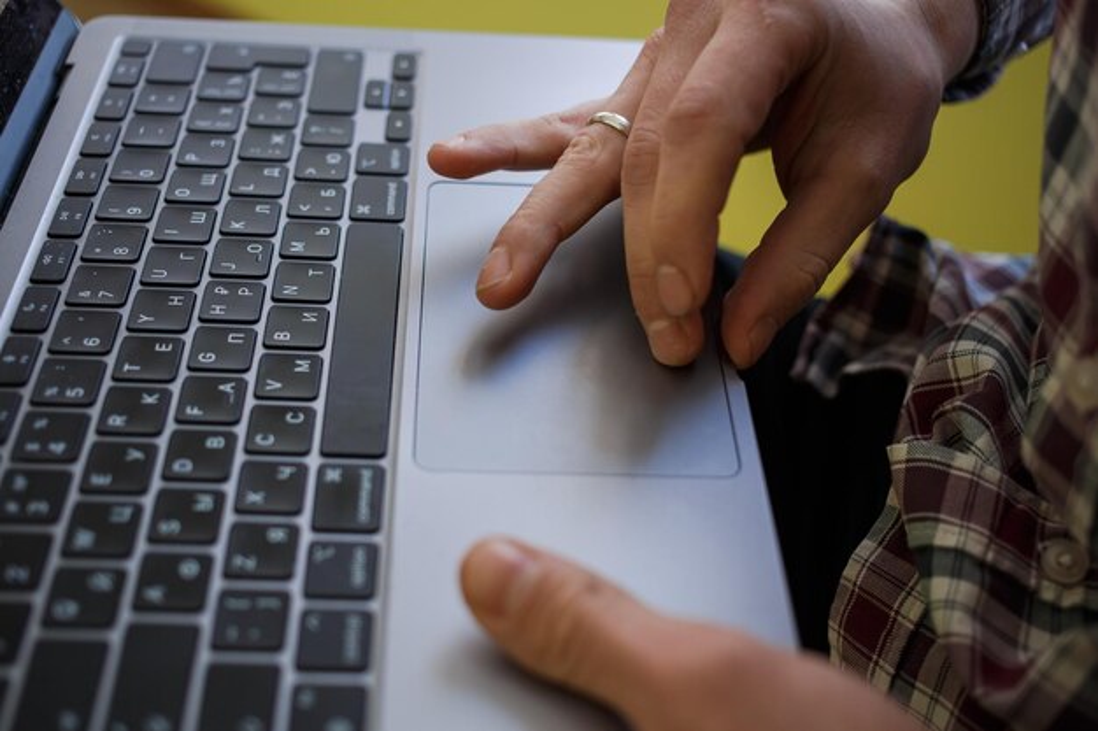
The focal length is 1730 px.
- Looking at this photo, what's the depth of the black keyboard key at (363,344)?
- 0.476 metres
- Identify whichever of the surface at (69,46) and the surface at (974,623) lies farther from the camera.
- the surface at (69,46)
- Find the depth of the surface at (256,509).
- 0.433 metres
